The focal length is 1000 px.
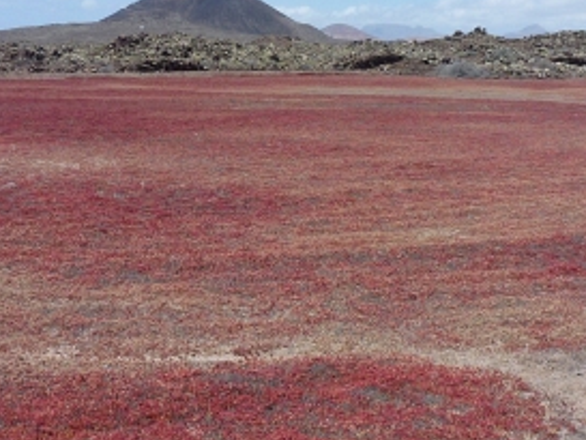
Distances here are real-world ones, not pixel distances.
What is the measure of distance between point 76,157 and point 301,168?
5843 millimetres

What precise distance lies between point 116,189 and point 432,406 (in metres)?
12.9

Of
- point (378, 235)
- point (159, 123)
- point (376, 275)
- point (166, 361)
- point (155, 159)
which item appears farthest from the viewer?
point (159, 123)

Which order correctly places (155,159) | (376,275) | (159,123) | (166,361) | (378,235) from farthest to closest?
(159,123) > (155,159) > (378,235) > (376,275) > (166,361)

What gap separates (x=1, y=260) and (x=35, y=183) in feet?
23.5

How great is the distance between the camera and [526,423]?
9.21 meters

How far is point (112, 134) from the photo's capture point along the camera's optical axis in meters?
30.8

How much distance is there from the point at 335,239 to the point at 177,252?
9.17ft

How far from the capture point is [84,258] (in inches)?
589

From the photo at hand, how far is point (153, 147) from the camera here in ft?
92.1

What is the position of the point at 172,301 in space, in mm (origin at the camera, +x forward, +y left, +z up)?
(12801, 1550, -1050)

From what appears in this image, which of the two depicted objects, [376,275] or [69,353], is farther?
[376,275]

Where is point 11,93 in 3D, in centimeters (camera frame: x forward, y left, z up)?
(4747, 1341, 603)

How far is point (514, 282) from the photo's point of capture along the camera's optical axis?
14.1 metres

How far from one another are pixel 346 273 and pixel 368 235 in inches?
107

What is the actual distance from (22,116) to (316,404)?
2781cm

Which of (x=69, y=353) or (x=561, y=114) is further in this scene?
(x=561, y=114)

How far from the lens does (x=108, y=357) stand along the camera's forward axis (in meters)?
10.6

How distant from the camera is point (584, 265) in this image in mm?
15129

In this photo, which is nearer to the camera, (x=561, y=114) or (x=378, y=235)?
(x=378, y=235)

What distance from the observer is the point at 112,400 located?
30.6 feet

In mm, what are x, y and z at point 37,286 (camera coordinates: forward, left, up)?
(13317, 3446, -895)

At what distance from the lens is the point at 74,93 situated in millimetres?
48636
